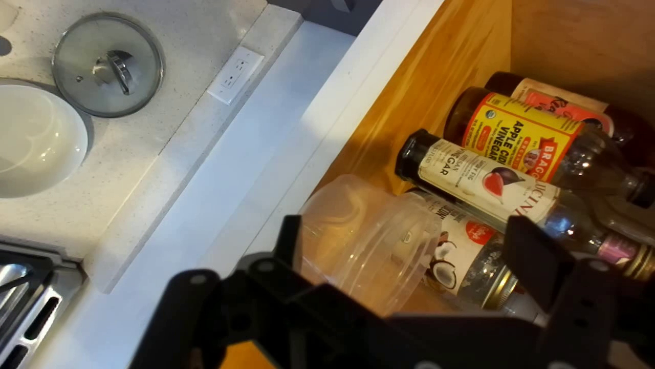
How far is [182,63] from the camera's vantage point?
71.8cm

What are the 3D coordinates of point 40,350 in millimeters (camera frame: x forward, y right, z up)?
(726, -560, -317)

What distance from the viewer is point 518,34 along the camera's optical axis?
42.2cm

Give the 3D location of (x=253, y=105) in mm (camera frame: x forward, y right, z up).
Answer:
(746, -153, 159)

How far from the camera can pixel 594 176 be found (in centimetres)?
33.3

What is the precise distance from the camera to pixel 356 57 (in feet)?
0.981

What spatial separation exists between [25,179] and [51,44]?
0.209 metres

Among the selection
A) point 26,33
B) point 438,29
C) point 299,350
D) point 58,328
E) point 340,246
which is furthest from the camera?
point 58,328

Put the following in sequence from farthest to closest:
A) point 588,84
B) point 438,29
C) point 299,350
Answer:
point 588,84
point 438,29
point 299,350

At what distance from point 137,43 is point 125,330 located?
0.510 m

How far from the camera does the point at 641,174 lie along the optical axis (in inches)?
12.97

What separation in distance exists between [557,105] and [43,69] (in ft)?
2.239

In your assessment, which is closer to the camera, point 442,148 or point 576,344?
point 576,344

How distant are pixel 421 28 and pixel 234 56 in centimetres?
58.7

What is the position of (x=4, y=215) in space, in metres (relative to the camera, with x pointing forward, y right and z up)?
(0.619, -0.536, -0.049)

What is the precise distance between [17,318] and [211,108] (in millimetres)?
507

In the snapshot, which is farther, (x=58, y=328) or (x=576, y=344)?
(x=58, y=328)

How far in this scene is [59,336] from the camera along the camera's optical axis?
72.3 centimetres

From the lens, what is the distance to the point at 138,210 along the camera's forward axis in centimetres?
74.4

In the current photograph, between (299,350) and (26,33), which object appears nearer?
(299,350)

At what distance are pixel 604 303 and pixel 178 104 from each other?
77.9cm

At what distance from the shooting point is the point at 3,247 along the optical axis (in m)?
0.625

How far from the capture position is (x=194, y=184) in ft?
2.406
